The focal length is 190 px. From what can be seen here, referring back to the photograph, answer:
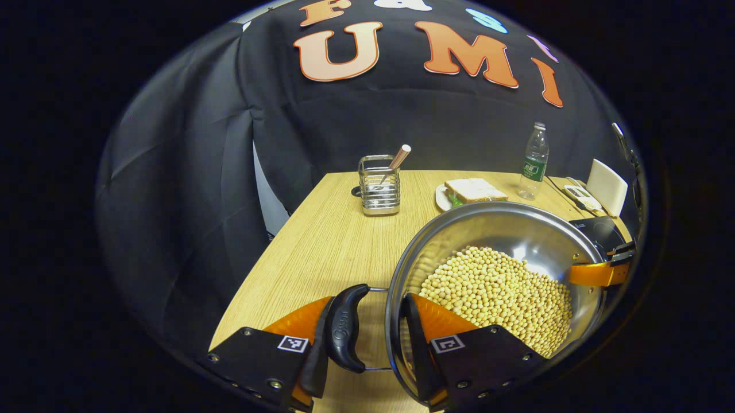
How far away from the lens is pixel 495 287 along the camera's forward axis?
14.3cm

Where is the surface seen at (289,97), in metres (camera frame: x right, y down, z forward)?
(-0.232, -0.373, 0.406)

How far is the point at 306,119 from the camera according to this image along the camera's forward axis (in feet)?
1.49

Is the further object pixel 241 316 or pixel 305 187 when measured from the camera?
pixel 305 187

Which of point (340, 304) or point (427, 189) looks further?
point (427, 189)

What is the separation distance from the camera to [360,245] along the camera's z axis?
25.6 cm

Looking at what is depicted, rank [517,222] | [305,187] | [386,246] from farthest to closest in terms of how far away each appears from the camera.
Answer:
[305,187], [386,246], [517,222]

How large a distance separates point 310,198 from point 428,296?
1.080 ft

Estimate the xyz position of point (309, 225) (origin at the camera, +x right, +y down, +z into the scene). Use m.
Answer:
(-0.100, 0.035, 0.303)

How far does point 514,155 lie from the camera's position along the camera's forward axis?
1.371 ft

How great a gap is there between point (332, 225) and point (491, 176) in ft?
1.57

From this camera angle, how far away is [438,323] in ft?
0.27

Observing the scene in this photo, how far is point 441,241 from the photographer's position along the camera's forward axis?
0.17 metres

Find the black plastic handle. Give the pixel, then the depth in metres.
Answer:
(344, 332), 0.082 metres

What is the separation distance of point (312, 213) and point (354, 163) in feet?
0.86

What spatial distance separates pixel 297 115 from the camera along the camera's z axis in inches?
17.60

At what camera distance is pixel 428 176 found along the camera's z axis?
0.46m

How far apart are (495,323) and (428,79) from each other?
0.56m
